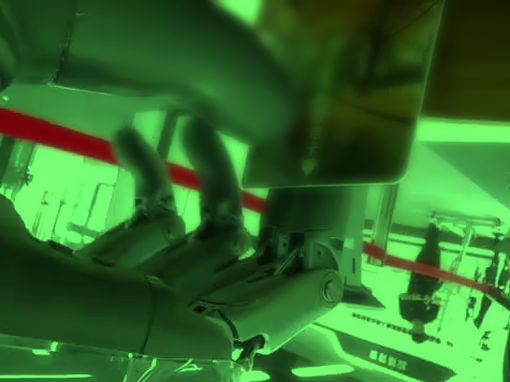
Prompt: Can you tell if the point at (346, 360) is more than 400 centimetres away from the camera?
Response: Yes.

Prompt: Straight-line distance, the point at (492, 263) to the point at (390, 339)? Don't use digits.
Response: Two hundred nine centimetres.

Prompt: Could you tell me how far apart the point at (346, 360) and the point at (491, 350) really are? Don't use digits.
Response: Two hundred fifty-one centimetres.

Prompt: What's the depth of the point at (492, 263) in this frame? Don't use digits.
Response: Six hundred forty-eight centimetres.

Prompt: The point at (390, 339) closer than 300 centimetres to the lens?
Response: No.

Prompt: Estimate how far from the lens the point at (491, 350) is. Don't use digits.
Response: Six hundred twenty centimetres.

